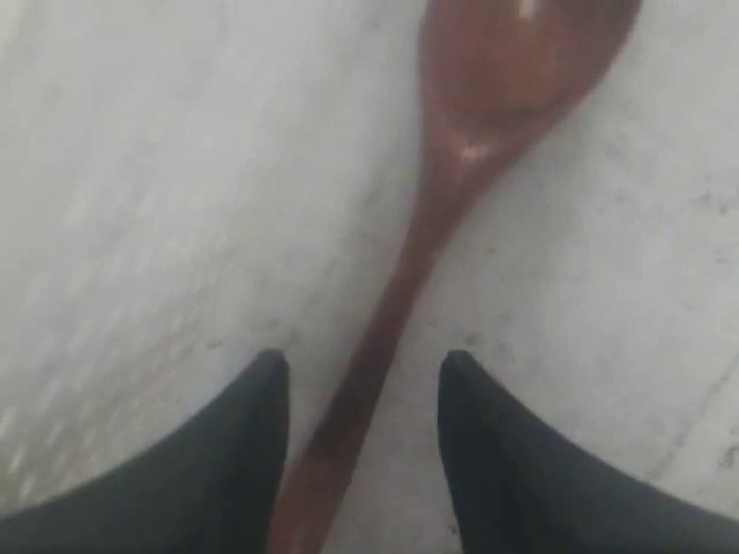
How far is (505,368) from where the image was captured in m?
0.15

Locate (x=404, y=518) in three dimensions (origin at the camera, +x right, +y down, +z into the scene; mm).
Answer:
(10, 74, 158)

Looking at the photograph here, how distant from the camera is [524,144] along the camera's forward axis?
14.3 centimetres

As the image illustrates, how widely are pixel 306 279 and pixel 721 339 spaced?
109mm

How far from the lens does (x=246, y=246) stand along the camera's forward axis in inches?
5.88

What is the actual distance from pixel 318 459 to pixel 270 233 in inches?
2.48

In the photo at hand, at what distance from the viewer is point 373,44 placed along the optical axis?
0.14m

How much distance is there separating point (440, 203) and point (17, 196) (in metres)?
0.11

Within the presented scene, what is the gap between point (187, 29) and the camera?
0.467 ft

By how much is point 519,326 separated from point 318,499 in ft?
0.24

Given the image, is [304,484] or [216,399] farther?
[304,484]

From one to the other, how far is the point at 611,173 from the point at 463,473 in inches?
3.40

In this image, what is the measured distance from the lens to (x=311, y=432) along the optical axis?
155mm

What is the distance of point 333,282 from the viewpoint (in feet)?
0.49

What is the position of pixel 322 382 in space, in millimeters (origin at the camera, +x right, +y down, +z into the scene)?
(-12, 35, 154)

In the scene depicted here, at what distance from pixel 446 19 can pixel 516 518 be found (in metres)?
0.11

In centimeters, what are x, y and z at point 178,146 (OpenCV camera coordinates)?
(-4.8, -2.7, 14.6)

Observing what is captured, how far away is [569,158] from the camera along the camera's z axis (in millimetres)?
144

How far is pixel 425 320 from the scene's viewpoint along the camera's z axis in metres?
0.15

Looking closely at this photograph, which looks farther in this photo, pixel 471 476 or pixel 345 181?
pixel 345 181
